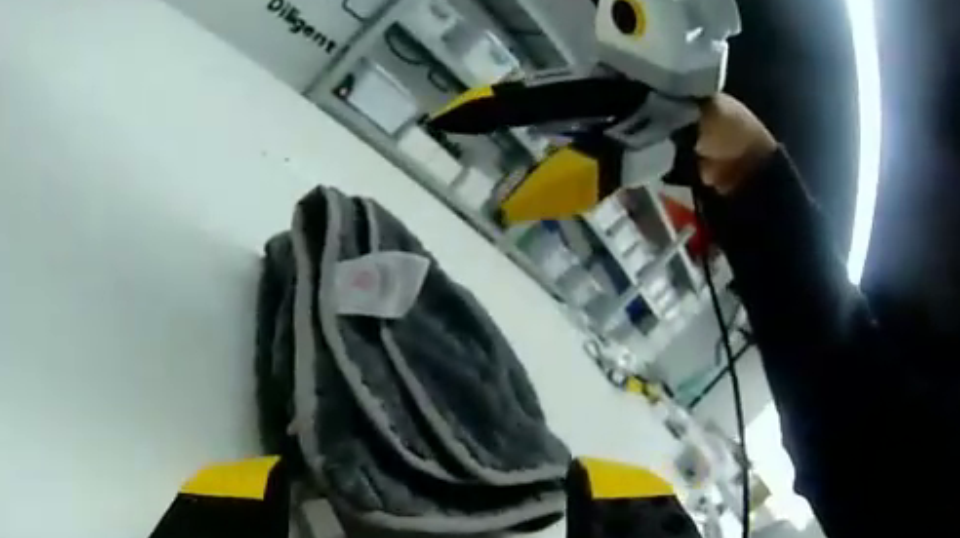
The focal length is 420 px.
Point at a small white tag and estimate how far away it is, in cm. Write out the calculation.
Position in the image: (379, 283)
Endpoints: (381, 252), (381, 316)
Size in the image = 316 - 252 = 64 px
Actual size ≈ 2.8 cm
Distance = focal length × actual size / size in the image = 420 × 2.8 / 64 = 18.4 cm
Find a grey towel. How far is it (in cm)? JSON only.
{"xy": [408, 414], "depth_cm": 15.1}
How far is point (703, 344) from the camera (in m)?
4.856
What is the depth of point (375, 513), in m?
0.121
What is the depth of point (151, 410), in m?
0.116
